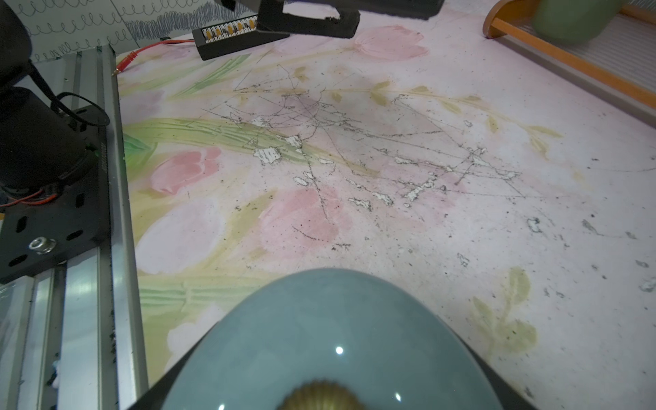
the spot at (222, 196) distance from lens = 7.9 inches
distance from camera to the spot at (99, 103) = 11.6 inches
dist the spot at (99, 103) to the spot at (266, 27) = 10.8 inches
